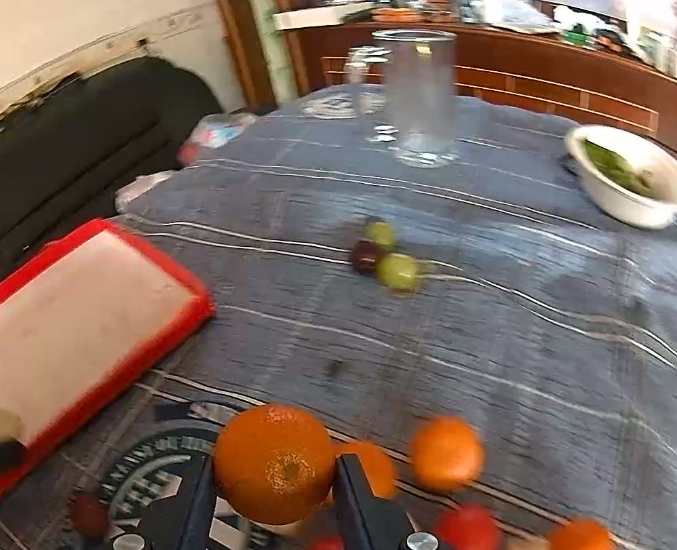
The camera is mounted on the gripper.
- the point at column 291, row 401 range from camera: 23.6 centimeters
- farther from camera (the point at column 179, row 129 vs the point at column 269, row 304): the point at column 179, row 129
- depth of the point at column 43, row 260: 34.5 centimeters
- the point at column 172, row 264 camera distance: 30.6 centimeters
- closer: the point at column 376, row 530 or the point at column 288, row 424: the point at column 376, row 530
